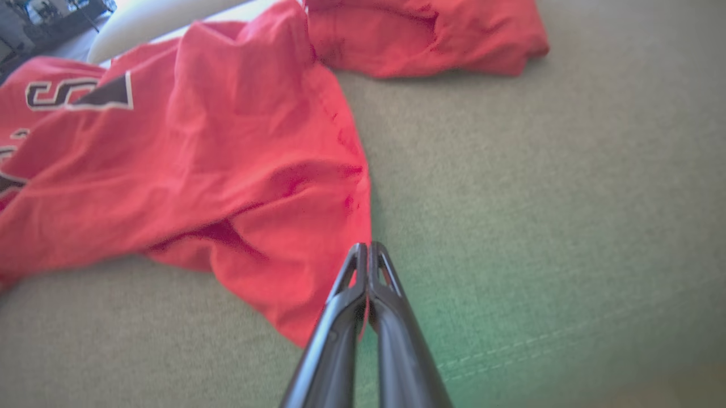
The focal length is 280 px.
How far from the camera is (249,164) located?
0.495 ft

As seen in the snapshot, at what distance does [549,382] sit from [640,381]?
0.155 ft

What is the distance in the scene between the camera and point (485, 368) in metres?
0.126

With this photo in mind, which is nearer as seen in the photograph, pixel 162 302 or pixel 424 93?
pixel 162 302

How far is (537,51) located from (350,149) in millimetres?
126

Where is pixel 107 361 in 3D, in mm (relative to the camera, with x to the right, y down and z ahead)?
(-138, 73, 144)

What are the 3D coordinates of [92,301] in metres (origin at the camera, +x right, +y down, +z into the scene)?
(-0.159, 0.044, 0.157)

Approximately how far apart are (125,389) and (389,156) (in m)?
0.190

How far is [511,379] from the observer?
12.2 centimetres

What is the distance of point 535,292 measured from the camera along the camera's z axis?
12.9cm

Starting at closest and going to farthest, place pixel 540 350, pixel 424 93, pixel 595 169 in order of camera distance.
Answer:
pixel 540 350, pixel 595 169, pixel 424 93

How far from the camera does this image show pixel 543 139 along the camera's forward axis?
0.512ft

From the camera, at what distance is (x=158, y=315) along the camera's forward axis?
5.84 inches

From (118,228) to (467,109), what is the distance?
8.21 inches

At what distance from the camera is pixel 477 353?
127 millimetres

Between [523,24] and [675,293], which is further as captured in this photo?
[523,24]

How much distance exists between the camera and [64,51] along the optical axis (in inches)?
73.10

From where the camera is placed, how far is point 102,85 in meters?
0.166

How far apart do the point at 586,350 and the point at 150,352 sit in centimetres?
21.4

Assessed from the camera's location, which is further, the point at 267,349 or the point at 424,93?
the point at 424,93

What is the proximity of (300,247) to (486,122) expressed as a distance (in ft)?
0.424

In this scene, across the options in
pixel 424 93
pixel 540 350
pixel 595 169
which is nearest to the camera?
pixel 540 350

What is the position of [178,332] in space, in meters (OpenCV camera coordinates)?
(-0.097, 0.056, 0.144)
